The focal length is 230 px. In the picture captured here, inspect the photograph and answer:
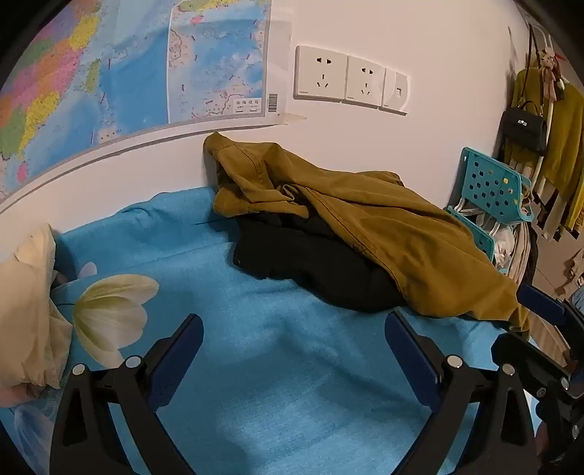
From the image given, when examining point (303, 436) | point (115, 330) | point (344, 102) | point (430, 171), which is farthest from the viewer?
point (430, 171)

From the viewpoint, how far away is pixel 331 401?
144 millimetres

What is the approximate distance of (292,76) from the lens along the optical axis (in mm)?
248

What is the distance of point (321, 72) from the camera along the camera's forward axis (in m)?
0.257

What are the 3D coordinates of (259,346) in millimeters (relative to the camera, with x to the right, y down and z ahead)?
(-28, 80, 179)

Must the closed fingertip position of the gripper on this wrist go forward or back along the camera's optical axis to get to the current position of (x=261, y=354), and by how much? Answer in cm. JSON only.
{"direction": "forward", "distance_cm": 4.3}

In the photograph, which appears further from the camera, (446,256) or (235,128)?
(235,128)

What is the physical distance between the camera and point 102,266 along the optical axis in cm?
24.8

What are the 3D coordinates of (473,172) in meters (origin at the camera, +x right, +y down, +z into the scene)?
(0.506, -0.224, 0.445)

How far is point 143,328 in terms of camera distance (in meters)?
0.178

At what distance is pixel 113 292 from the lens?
20.0 cm

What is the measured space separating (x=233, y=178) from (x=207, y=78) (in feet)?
0.481

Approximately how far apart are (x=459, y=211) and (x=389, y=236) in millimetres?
519

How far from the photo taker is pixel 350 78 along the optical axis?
276 mm

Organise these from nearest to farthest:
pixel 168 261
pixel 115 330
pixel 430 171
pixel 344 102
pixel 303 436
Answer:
pixel 303 436 < pixel 115 330 < pixel 168 261 < pixel 344 102 < pixel 430 171

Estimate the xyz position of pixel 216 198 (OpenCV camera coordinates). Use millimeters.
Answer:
(-89, -64, 248)

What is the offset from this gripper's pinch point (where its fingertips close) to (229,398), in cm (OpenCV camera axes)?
(-4.8, 7.6, 1.1)

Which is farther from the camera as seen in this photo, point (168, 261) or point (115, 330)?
point (168, 261)

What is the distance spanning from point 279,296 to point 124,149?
10.91 inches

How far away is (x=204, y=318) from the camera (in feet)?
0.642

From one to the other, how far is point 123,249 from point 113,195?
3.17 inches

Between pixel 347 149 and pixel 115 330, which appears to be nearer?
pixel 115 330

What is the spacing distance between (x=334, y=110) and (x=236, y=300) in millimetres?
316

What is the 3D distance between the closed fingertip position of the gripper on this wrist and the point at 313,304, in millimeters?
86

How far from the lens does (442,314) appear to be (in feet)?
0.625

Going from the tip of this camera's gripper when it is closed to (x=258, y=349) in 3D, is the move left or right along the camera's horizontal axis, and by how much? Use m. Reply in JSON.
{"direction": "left", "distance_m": 0.028}

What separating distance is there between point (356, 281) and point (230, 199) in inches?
6.49
